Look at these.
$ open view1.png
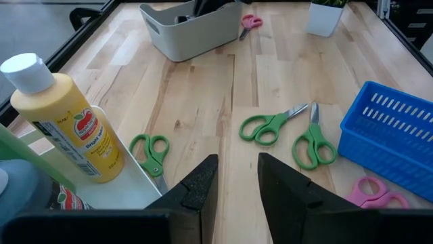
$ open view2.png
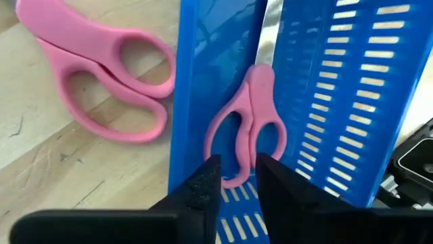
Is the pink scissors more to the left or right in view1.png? right
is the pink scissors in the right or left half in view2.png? left
